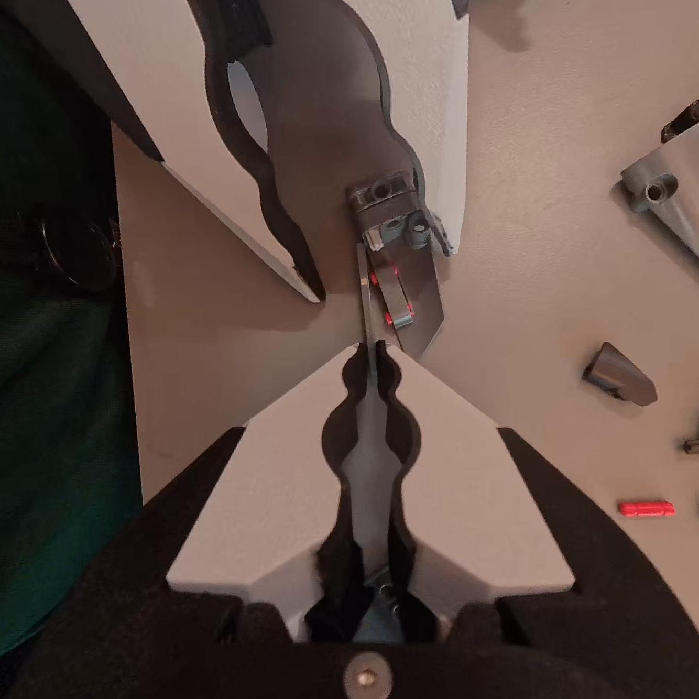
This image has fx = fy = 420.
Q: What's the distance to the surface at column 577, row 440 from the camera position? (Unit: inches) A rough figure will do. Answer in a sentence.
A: The estimated depth of the surface at column 577, row 440 from the camera is 6 in.
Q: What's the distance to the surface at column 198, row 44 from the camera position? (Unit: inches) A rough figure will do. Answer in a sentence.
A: The estimated depth of the surface at column 198, row 44 from the camera is 4 in.
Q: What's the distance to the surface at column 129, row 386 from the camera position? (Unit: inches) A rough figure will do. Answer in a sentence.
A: The estimated depth of the surface at column 129, row 386 from the camera is 7 in.
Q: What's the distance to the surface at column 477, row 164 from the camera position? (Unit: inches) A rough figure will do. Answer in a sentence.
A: The estimated depth of the surface at column 477, row 164 from the camera is 6 in.
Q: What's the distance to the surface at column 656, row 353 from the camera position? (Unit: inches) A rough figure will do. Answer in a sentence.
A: The estimated depth of the surface at column 656, row 353 from the camera is 6 in.
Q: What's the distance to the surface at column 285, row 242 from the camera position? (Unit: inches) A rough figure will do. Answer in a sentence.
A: The estimated depth of the surface at column 285, row 242 from the camera is 5 in.
